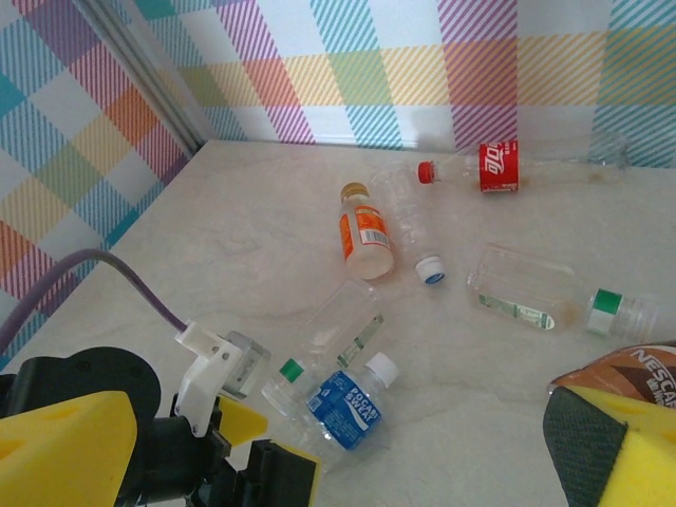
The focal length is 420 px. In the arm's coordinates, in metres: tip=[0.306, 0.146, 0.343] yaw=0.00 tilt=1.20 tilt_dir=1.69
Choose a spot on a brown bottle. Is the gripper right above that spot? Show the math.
Brown bottle: at (633, 370)
Spot straight below the gripper: below the picture
Gap right in the picture ~ 0.160 m
Gap up in the picture ~ 0.111 m
Picture right, in the arm's axes = (cos(yaw), sin(yaw)) = (cos(0.00), sin(0.00)) = (1.000, 0.000)
Picture up, in the arm's axes = (-sin(yaw), cos(yaw)) = (0.000, 1.000)
Move = gap right * picture right + gap up * picture up = 0.160 * (1.000, 0.000) + 0.111 * (0.000, 1.000) = (0.160, 0.111) m
Target = tip + move = (0.306, 0.146) + (0.160, 0.111) = (0.466, 0.257) m
Length of the move = sqrt(0.160**2 + 0.111**2) = 0.195 m
Lined up (within 0.02 m)? 0.195 >= 0.02, so no
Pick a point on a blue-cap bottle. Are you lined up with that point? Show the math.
Blue-cap bottle: at (417, 237)
Spot straight below the gripper: below the picture
Gap right in the picture ~ 0.016 m
Gap up in the picture ~ 0.309 m
Picture right, in the arm's axes = (cos(yaw), sin(yaw)) = (cos(0.00), sin(0.00)) = (1.000, 0.000)
Picture up, in the arm's axes = (-sin(yaw), cos(yaw)) = (0.000, 1.000)
Move = gap right * picture right + gap up * picture up = 0.016 * (1.000, 0.000) + 0.309 * (0.000, 1.000) = (0.016, 0.309) m
Target = tip + move = (0.306, 0.146) + (0.016, 0.309) = (0.322, 0.455) m
Length of the move = sqrt(0.016**2 + 0.309**2) = 0.309 m
Lined up (within 0.02 m)? 0.309 >= 0.02, so no
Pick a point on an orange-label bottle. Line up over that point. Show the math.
Orange-label bottle: at (364, 237)
Spot straight below the gripper: below the picture
Gap right in the picture ~ -0.044 m
Gap up in the picture ~ 0.309 m
Picture right, in the arm's axes = (cos(yaw), sin(yaw)) = (cos(0.00), sin(0.00)) = (1.000, 0.000)
Picture up, in the arm's axes = (-sin(yaw), cos(yaw)) = (0.000, 1.000)
Move = gap right * picture right + gap up * picture up = -0.044 * (1.000, 0.000) + 0.309 * (0.000, 1.000) = (-0.044, 0.309) m
Target = tip + move = (0.306, 0.146) + (-0.044, 0.309) = (0.262, 0.455) m
Length of the move = sqrt((-0.044)**2 + 0.309**2) = 0.312 m
Lined up to begin with (within 0.02 m)? 0.312 >= 0.02, so no
